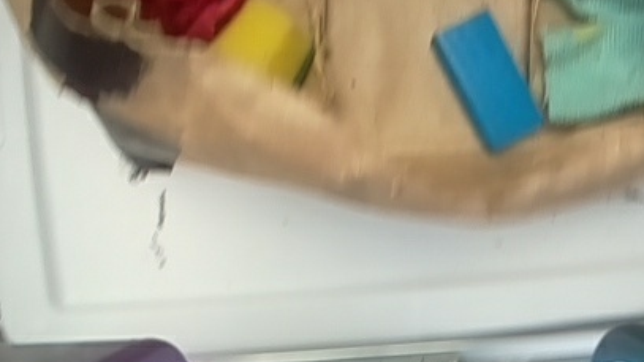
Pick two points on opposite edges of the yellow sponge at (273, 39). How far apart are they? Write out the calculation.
True span ≈ 3.7 cm
Opposite edges: (230, 24), (312, 54)
Span in the image = sqrt((312 - 230)^2 + (54 - 24)^2) = 87 px
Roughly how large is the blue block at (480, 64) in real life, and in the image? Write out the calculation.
True span ≈ 6.3 cm
Opposite edges: (459, 23), (518, 140)
Span in the image = sqrt((518 - 459)^2 + (140 - 23)^2) = 131 px
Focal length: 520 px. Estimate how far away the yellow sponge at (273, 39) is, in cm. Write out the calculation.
Distance = focal length * true span / span in the image = 520 * 3.7 / 87 = 22.1 cm
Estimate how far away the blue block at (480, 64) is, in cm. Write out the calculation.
Distance = focal length * true span / span in the image = 520 * 6.3 / 131 = 25.0 cm
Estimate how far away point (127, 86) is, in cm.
13.1
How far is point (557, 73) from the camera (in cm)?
25.0
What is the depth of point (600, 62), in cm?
24.6
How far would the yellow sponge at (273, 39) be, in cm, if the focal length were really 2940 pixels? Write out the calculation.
Distance = focal length * true span / span in the image = 2940 * 3.7 / 87 = 125.0 cm
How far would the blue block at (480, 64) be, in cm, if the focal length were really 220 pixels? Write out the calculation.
Distance = focal length * true span / span in the image = 220 * 6.3 / 131 = 10.6 cm
